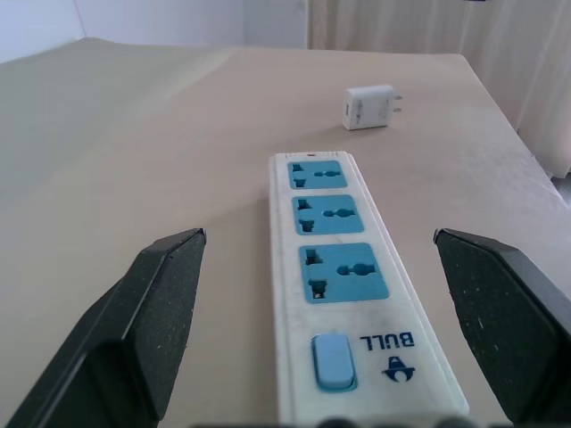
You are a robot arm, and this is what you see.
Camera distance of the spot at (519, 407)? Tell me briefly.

About 6.7 cm from the camera.

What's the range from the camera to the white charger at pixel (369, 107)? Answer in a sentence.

That's 33.4 cm.

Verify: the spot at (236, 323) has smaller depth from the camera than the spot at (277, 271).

no

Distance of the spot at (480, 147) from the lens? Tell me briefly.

31.9 cm or so.

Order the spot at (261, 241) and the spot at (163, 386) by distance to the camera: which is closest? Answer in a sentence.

The closer one is the spot at (163, 386).

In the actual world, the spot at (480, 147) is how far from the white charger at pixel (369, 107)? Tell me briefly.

Roughly 10.7 cm in a straight line.

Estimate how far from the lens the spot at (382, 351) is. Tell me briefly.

Around 10.8 cm.

